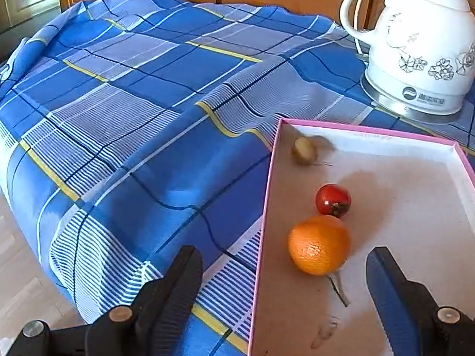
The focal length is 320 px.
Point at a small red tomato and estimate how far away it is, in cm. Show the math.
Location: (332, 200)
Opposite edges: (315, 196), (351, 204)
Apparent size = √((351 - 315)² + (204 - 196)²) = 37 px
True size ≈ 2.8 cm
Depth = focal length × true size / apparent size = 320 × 2.8 / 37 = 24.2 cm
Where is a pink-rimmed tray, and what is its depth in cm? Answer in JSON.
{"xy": [419, 200], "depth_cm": 26.9}
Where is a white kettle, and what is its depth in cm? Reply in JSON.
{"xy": [427, 41], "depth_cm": 31.9}
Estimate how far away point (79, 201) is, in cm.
23.0
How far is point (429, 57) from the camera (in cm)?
32.5
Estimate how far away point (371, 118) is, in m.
0.365
